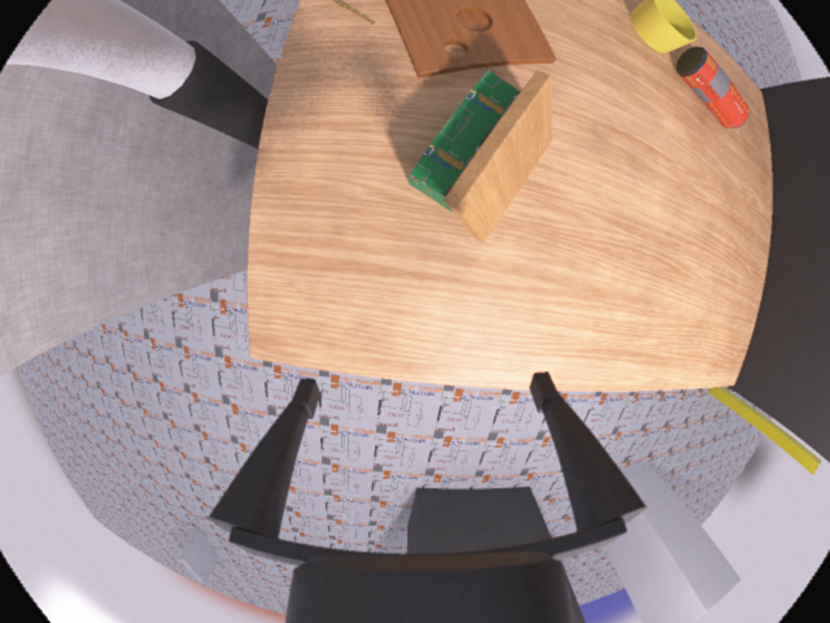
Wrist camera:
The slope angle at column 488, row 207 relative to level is 61 degrees.
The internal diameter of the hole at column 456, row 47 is 2 cm.
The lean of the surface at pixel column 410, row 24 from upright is 90 degrees.
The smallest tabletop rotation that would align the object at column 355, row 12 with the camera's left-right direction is 46 degrees.
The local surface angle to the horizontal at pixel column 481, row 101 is 0 degrees.
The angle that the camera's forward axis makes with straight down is 16 degrees.
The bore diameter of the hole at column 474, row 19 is 4 cm.
